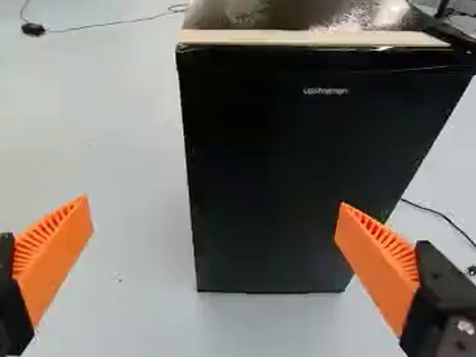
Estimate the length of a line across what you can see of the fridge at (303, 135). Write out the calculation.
Real size: about 44.9 cm
Opposite edges: (183, 135), (437, 135)
Size in pixels = 437 - 183 = 254 px
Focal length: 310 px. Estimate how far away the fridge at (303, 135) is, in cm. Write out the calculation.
Depth = focal length * real size / size in pixels = 310 * 44.9 / 254 = 54.8 cm
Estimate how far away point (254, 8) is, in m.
0.602
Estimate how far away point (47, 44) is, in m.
2.283
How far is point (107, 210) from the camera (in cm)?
115.7
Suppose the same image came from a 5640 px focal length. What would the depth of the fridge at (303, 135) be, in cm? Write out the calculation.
Depth = focal length * real size / size in pixels = 5640 * 44.9 / 254 = 997.0 cm
